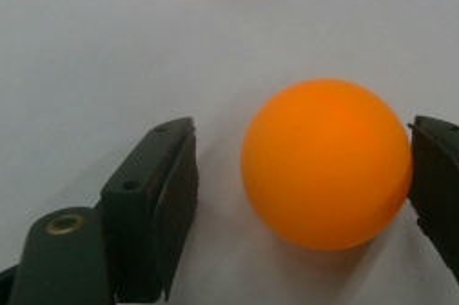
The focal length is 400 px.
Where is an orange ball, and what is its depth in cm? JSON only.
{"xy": [327, 151], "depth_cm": 7.8}
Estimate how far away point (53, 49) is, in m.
0.128
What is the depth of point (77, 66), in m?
0.126
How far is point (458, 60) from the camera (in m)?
0.149
